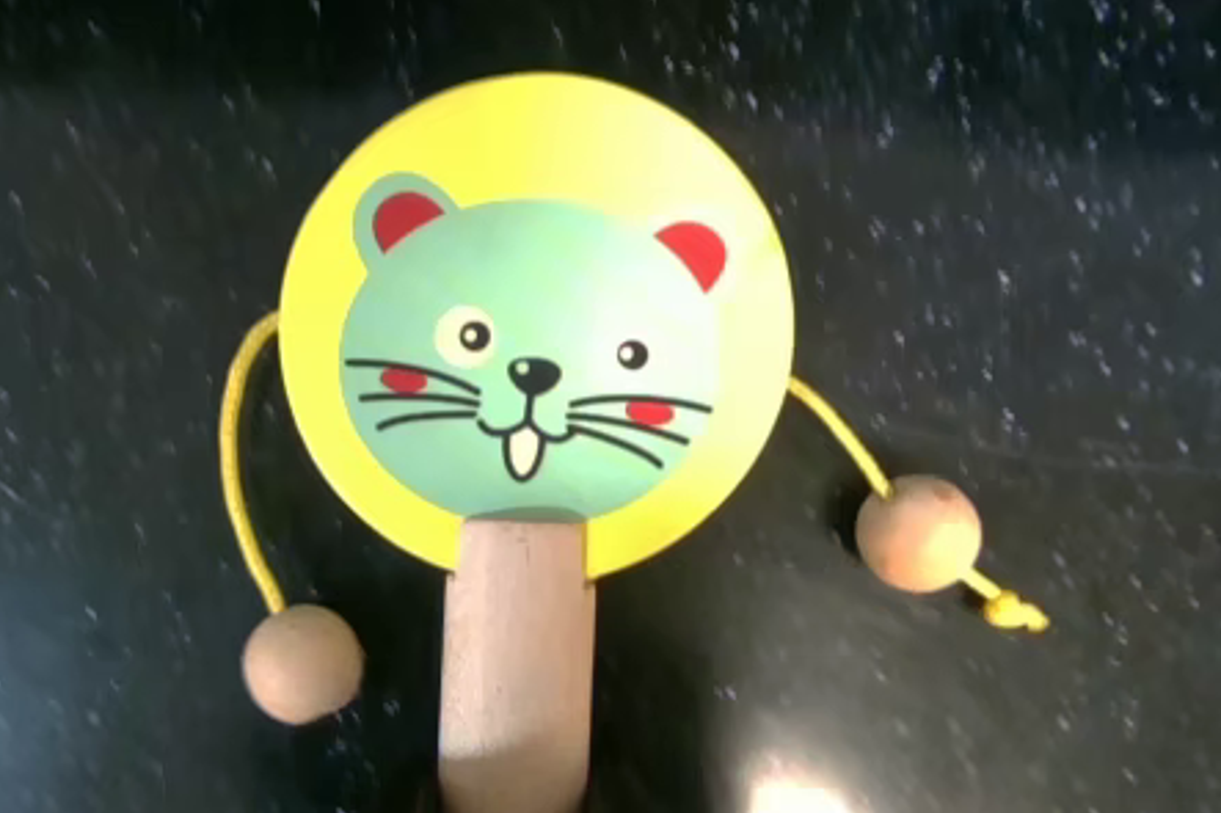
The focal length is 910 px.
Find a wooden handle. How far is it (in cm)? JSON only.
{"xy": [511, 712], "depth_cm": 8.5}
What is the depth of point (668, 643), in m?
0.097
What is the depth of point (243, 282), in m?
0.095
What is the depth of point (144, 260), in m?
0.095
